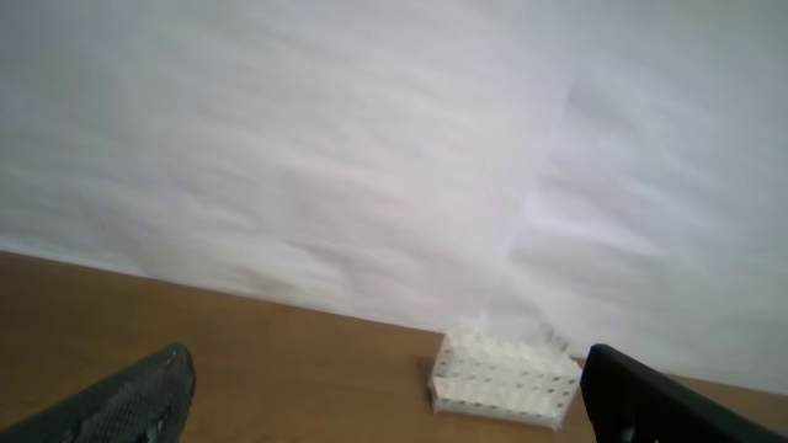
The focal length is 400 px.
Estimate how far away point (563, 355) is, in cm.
55.0
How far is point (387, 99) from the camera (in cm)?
56.4
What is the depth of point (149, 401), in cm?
8.2
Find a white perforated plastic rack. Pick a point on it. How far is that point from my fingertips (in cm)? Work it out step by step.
Where the fingertips would meet: at (387, 369), depth ≈ 9.7 cm
White perforated plastic rack: at (501, 379), depth ≈ 50.5 cm
Forward = object depth - fingertip depth = 50.5 - 9.7 = 40.8 cm
Right of the fingertips ≈ 14.6 cm
Down from the fingertips ≈ 16.4 cm
Straight-line distance = sqrt(forward^2 + right^2 + down^2) = sqrt(40.8^2 + 14.6^2 + 16.4^2) = 46.3 cm
